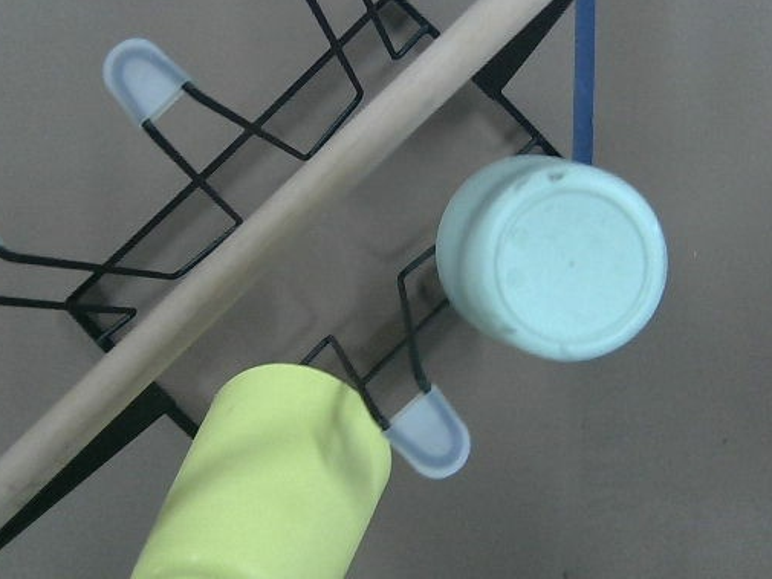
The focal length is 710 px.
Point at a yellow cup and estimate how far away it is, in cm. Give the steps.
Pixel: (280, 483)
Edge pixels: (186, 456), (361, 535)
Size in the image = √((361 - 186)² + (535 - 456)²) = 192 px
Physical size ≈ 6.5 cm
Distance = focal length · physical size / size in the image = 710 · 6.5 / 192 = 24.0 cm
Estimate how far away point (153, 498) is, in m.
0.364
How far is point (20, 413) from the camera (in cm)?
36.5
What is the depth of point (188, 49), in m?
0.368
